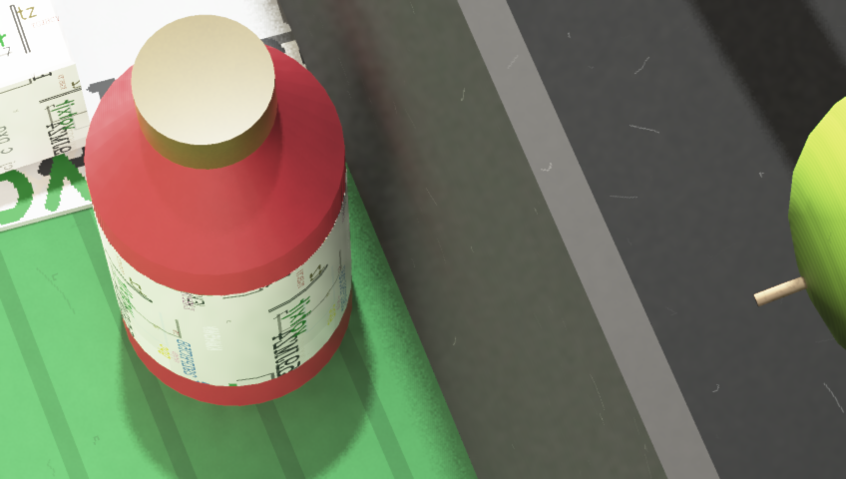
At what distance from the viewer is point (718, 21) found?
2.521 ft

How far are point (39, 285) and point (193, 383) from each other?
5.1 centimetres

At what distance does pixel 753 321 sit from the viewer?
29.05 inches

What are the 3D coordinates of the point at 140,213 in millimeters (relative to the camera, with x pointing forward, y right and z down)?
(649, -61, -6)

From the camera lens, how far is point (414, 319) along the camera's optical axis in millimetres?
736

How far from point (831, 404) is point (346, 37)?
0.504 feet

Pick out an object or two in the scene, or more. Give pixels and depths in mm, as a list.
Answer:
- bottle (223, 213): 643 mm

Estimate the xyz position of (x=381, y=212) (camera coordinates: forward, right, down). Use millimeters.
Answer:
(725, -10, -7)

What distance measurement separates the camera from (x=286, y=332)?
2.290ft

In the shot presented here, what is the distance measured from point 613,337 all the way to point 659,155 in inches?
9.97

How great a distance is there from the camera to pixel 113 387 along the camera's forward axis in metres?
0.737

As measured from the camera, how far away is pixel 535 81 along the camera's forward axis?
1.717 feet

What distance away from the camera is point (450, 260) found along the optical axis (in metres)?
0.645

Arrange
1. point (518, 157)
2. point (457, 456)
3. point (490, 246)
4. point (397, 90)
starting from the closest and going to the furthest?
point (518, 157) → point (490, 246) → point (397, 90) → point (457, 456)

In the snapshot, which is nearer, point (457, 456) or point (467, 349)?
point (467, 349)

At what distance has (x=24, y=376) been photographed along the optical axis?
29.06 inches

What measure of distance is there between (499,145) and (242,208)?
4.62 inches

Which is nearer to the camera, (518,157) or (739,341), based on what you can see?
(518,157)
